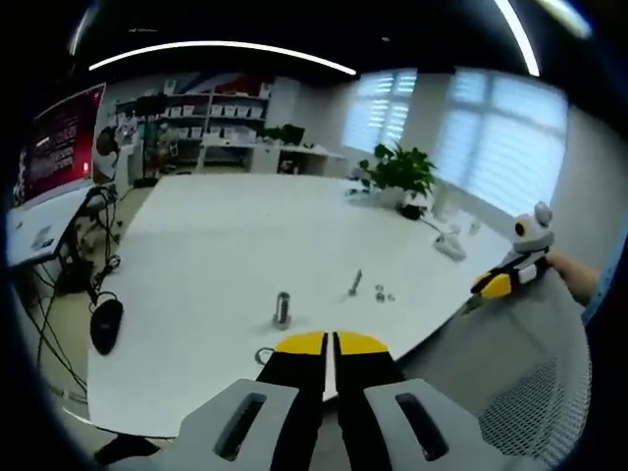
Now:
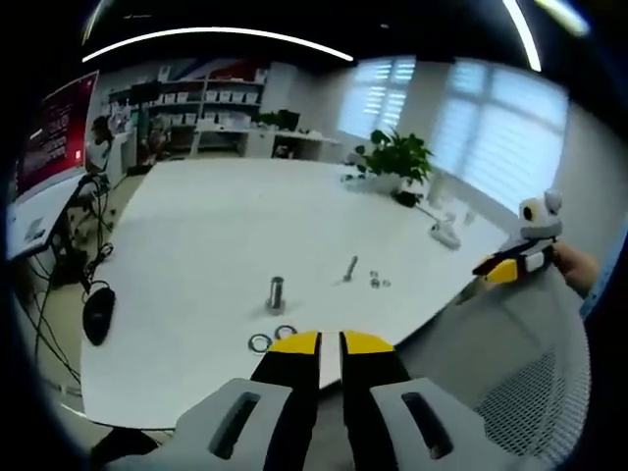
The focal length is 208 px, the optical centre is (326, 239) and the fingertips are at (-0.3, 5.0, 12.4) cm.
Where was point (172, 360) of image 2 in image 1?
[177, 371]
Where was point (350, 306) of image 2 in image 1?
[356, 320]
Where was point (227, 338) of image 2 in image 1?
[233, 351]
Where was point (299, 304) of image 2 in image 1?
[305, 319]
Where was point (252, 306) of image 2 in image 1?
[258, 321]
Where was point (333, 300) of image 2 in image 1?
[338, 315]
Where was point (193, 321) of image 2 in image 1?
[200, 334]
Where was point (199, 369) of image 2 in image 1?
[205, 380]
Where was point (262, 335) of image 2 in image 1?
[268, 349]
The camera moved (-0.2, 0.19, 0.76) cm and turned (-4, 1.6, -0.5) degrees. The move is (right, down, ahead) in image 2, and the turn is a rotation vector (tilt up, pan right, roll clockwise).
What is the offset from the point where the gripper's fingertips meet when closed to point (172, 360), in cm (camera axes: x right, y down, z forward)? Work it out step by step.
Same point in image 1: (177, 371)
Lens distortion: too large to triangulate
Depth by eye ≈ 19.1 cm
Right of the camera ≈ -21.6 cm
Down from the camera ≈ 16.9 cm
From the fingertips = (right, down, depth) − fingertips = (-21.6, 16.9, 19.1) − (-0.3, 5.0, 12.4) = (-21.3, 11.9, 6.7) cm
Between the fingers? no
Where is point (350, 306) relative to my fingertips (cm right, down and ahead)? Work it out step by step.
Same point in image 1: (356, 320)
Lens distortion: small
Corrected for the turn = (356, 320) rotated by (4, -1.6, 0.5) degrees = (349, 304)
Disparity in y = 304 − 306 = -2 px, too small to triangulate
Depth by eye ≈ 37.1 cm
Right of the camera ≈ 4.4 cm
Down from the camera ≈ 12.5 cm
From the fingertips = (right, down, depth) − fingertips = (4.4, 12.5, 37.1) − (-0.3, 5.0, 12.4) = (4.7, 7.5, 24.7) cm
Between the fingers? no
